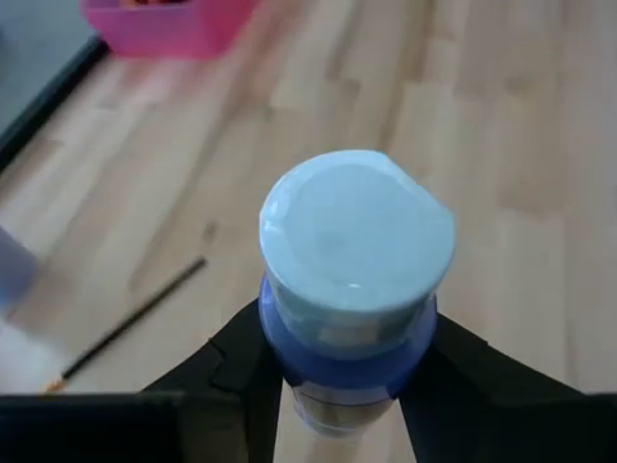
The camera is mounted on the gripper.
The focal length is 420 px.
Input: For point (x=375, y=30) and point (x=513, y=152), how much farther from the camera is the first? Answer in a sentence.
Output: The additional distance from the camera to point (x=375, y=30), beyond point (x=513, y=152), is 5.3in.
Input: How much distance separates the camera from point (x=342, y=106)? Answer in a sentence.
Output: Point (x=342, y=106) sits 16.2in from the camera.
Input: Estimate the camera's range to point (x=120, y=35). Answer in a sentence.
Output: Point (x=120, y=35) sits 19.7in from the camera.
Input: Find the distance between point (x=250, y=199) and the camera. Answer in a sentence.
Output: The camera sees point (x=250, y=199) at a depth of 14.2in.
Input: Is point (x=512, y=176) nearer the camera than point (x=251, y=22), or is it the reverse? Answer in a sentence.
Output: Comparing how far point (x=512, y=176) and point (x=251, y=22) are from the camera, the nearer is point (x=512, y=176).
